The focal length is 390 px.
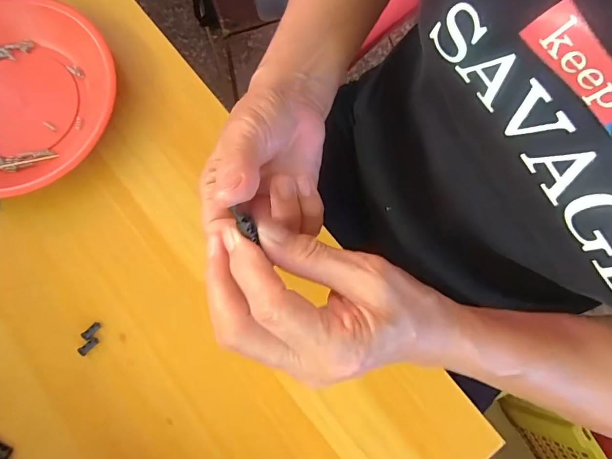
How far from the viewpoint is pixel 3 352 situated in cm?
30.8

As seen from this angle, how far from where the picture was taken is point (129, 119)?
1.207 feet

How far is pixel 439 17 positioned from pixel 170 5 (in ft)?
3.298

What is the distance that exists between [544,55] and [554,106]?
2.5cm

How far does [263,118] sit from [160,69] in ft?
0.718

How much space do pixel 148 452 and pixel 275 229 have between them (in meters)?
0.239

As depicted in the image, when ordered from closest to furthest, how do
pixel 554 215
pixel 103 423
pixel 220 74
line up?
pixel 554 215, pixel 103 423, pixel 220 74

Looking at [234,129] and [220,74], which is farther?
[220,74]

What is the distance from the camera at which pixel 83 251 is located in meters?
0.328

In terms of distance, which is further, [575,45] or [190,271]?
[190,271]

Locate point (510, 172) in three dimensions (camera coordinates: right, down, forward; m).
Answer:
(0.111, -0.031, 0.226)

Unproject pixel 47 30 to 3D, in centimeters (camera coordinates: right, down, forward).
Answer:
(-25.3, -19.4, 35.8)

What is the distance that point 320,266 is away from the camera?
0.196 metres

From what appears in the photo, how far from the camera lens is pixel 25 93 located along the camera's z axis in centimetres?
35.7

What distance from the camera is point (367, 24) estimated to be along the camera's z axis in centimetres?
31.9

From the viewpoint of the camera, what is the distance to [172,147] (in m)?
0.365

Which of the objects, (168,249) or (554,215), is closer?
(554,215)

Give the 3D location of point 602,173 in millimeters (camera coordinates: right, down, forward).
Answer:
(134, -25, 191)

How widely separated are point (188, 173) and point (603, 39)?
29.8cm

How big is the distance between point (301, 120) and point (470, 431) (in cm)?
28.5

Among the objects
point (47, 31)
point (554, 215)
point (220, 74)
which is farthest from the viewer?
point (220, 74)

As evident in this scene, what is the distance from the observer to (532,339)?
26.0 centimetres

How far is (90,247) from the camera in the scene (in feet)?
1.079
